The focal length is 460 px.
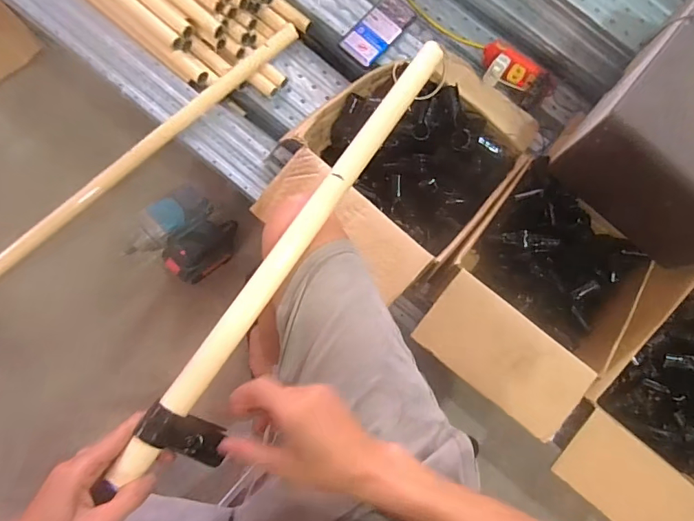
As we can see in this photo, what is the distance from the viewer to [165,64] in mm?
883

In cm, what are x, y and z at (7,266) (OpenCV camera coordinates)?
(-56.2, 1.3, 84.3)

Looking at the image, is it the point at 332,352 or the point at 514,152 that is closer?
the point at 332,352

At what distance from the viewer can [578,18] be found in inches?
35.27

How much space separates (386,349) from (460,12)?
85.6 cm

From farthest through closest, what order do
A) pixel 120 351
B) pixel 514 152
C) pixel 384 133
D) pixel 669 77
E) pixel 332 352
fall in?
pixel 120 351
pixel 514 152
pixel 669 77
pixel 384 133
pixel 332 352

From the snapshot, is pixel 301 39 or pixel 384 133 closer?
pixel 384 133

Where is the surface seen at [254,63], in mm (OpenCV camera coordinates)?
(-162, -355, 875)

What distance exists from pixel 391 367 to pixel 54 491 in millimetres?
293

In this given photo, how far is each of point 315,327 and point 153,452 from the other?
0.180m

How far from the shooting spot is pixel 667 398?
80.5cm

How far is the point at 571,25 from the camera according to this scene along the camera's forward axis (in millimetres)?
915

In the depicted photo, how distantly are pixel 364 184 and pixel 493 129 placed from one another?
0.254m

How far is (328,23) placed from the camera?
93.6 centimetres

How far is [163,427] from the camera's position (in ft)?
1.393

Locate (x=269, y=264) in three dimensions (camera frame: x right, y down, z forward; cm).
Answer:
(-7.5, 0.5, 47.5)

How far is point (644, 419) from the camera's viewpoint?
2.694 feet

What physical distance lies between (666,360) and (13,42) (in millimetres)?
1461

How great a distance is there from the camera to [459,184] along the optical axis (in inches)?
33.09

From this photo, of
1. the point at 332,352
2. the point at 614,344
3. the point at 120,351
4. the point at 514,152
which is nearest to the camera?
the point at 332,352

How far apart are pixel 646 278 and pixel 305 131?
0.638 metres

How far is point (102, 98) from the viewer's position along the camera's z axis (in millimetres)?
984

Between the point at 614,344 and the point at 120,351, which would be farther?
the point at 120,351
